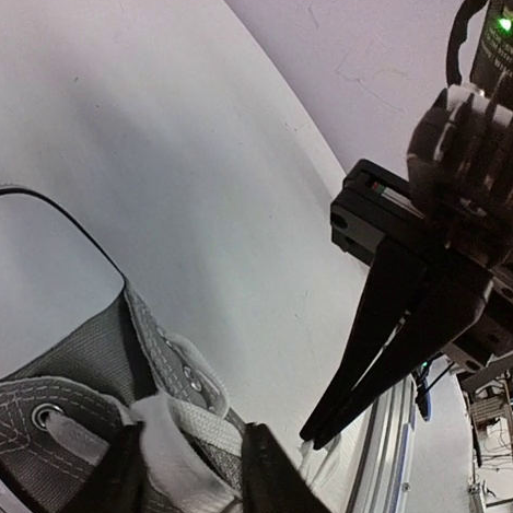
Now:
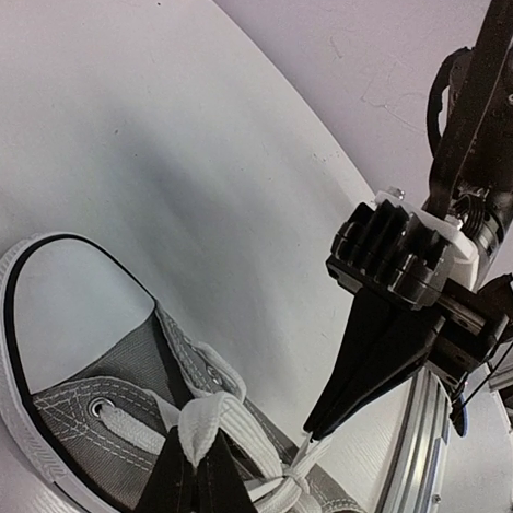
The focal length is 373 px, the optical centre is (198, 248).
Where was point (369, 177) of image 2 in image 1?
[338, 152]
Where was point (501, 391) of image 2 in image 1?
[458, 374]
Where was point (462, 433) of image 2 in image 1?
[426, 417]
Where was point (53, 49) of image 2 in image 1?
out of view
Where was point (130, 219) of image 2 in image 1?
[88, 178]
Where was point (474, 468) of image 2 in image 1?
[436, 452]
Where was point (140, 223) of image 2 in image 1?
[99, 183]
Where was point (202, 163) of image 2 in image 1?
[171, 121]
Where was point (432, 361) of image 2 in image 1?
moved
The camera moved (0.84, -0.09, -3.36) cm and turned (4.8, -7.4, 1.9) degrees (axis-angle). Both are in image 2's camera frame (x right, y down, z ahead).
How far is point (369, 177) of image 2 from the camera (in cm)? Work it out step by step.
In image 1: (338, 152)
Lens distortion: too large to triangulate
Depth ≈ 64.0 cm
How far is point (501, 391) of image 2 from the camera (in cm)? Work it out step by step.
In image 1: (458, 374)
Lens distortion: too large to triangulate
Depth ≈ 64.6 cm
